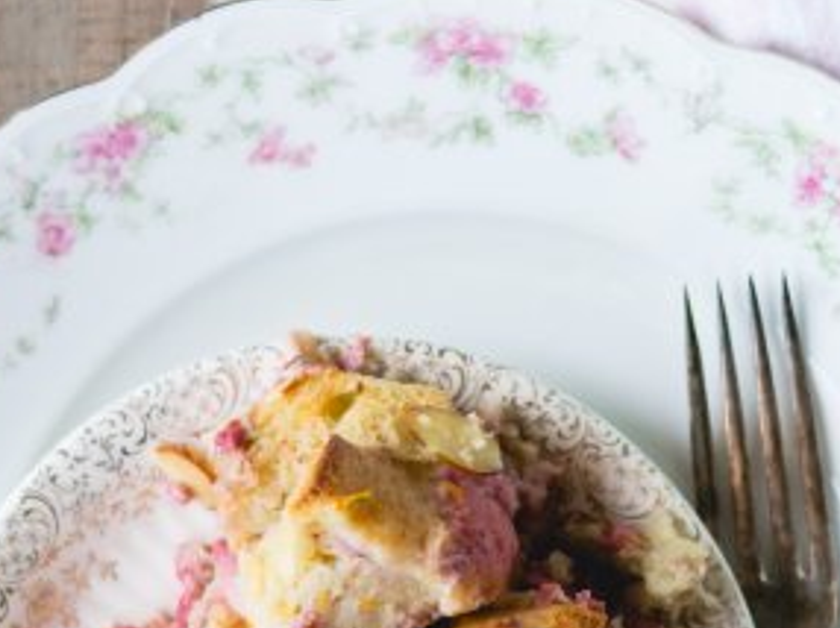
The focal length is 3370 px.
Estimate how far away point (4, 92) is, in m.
0.670
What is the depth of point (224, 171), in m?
0.641
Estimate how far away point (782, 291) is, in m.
0.634
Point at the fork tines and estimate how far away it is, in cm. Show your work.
Pixel: (768, 447)
Edge pixels: (718, 291), (785, 579)
Size in the image = √((785 − 718)² + (579 − 291)²) = 296 px
True size ≈ 5.5 cm
Depth = focal length × true size ÷ size in the image = 3370 × 5.5 ÷ 296 = 62.6 cm
